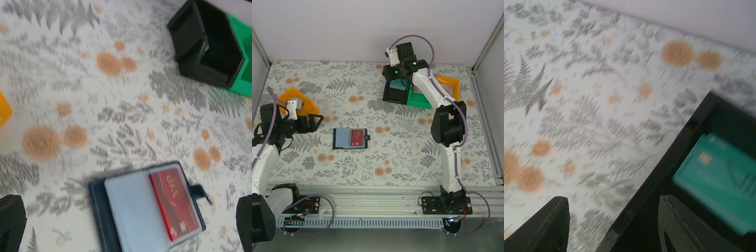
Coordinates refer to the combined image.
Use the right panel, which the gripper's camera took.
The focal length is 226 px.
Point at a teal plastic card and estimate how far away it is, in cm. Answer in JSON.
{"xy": [732, 190], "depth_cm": 21.5}
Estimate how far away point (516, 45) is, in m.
0.331
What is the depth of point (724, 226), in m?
0.224
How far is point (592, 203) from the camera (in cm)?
24.9
